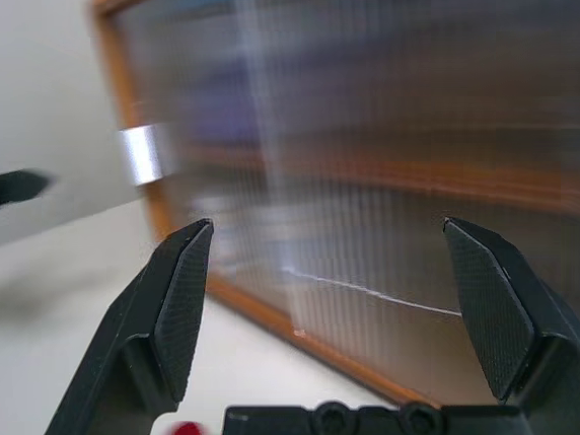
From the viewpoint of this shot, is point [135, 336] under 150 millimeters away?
yes
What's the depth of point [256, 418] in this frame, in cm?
Roughly 6.3 centimeters.
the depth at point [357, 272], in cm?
24.5 centimeters or so.
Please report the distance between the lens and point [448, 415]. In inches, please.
It's about 2.5 inches away.
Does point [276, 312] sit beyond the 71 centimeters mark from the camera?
no
